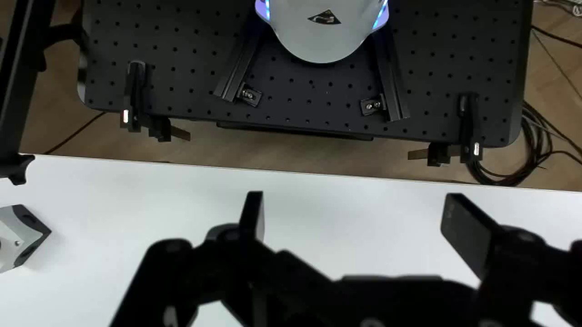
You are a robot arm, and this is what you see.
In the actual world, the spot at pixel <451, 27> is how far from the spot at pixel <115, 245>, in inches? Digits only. 26.6
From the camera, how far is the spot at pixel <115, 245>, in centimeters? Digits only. 57.8
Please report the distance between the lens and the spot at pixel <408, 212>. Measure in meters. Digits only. 0.577
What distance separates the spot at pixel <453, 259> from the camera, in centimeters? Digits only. 57.8
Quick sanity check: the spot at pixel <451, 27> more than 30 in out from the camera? Nope.
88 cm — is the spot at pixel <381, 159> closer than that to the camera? Nope.
